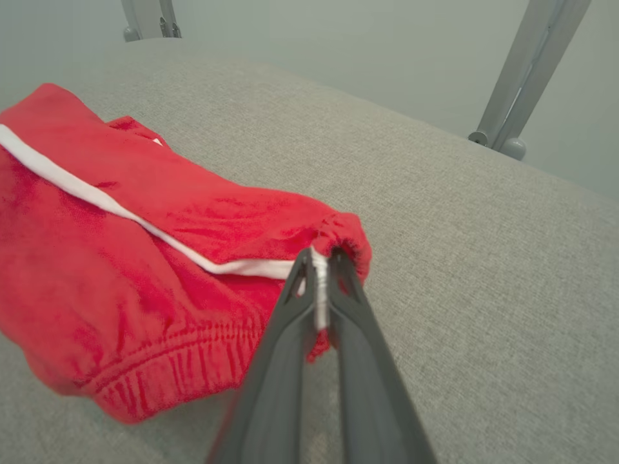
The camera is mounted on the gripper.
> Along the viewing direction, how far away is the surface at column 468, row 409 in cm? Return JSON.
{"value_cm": 14.3}
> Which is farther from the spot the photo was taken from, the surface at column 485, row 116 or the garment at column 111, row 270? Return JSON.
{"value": "surface at column 485, row 116"}
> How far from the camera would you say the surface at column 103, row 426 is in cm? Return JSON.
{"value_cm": 14.1}
